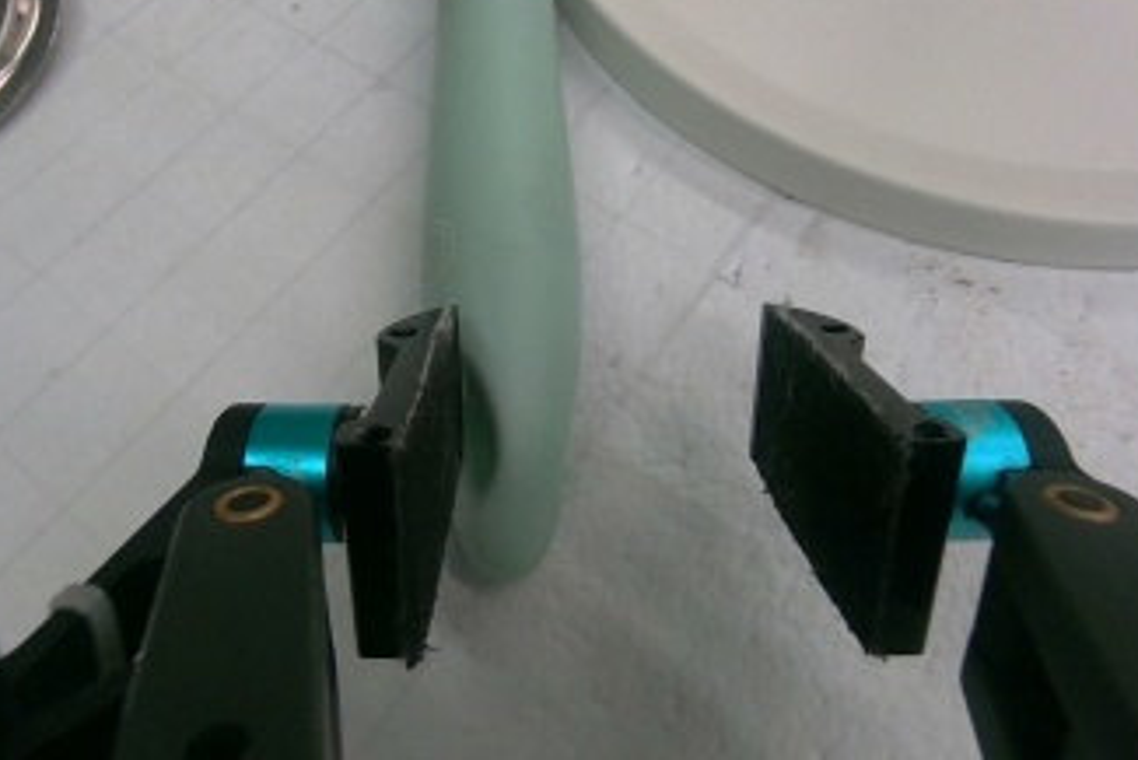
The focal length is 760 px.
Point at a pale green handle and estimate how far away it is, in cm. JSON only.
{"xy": [498, 215], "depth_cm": 9.4}
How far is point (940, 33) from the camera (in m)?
0.141
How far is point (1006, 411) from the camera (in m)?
0.075
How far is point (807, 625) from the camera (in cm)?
10.7
